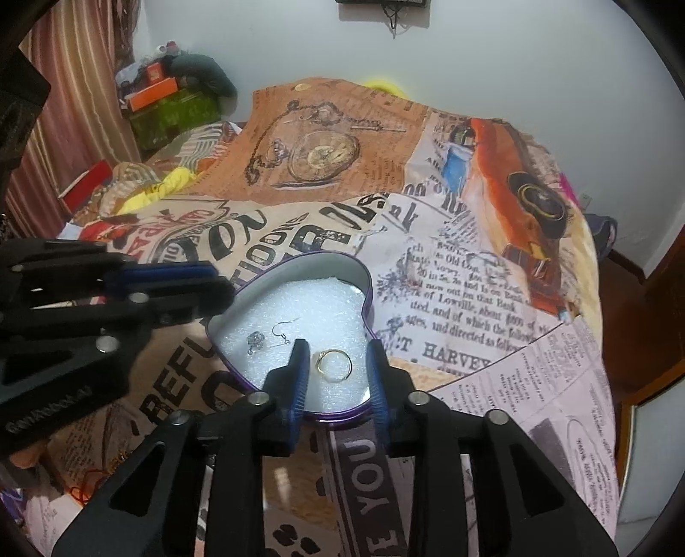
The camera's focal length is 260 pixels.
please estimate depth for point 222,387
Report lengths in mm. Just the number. 142
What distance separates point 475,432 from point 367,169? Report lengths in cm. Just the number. 37.7
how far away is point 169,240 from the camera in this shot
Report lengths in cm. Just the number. 22.2
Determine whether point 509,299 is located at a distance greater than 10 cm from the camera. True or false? true
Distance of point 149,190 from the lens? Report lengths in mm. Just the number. 444
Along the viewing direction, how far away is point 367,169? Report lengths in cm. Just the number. 37.1
